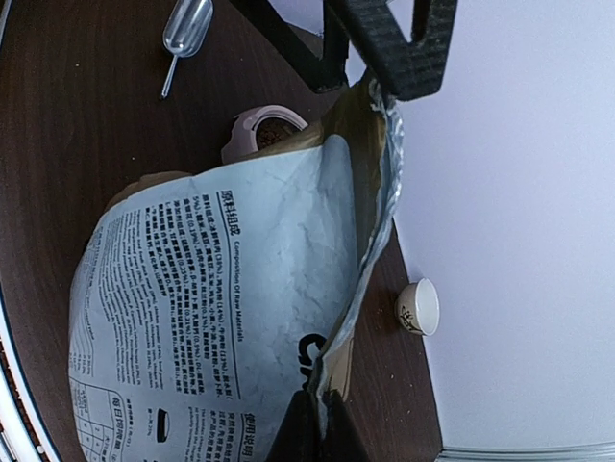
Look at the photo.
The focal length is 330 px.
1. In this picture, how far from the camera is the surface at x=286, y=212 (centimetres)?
12.6 centimetres, roughly.
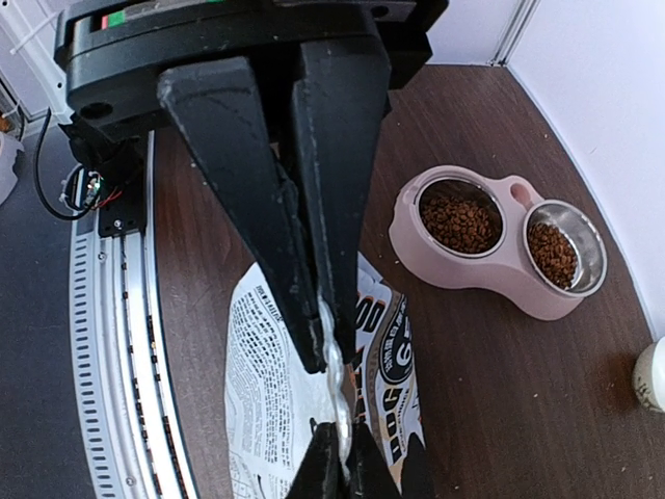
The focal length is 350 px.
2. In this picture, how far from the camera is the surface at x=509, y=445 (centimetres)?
34.3 centimetres, roughly.
